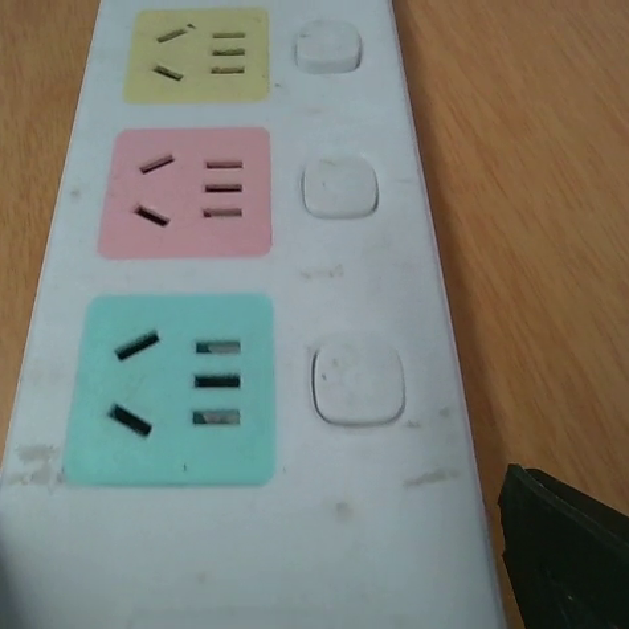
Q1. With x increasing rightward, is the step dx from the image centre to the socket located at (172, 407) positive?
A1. no

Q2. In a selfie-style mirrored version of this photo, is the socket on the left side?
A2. no

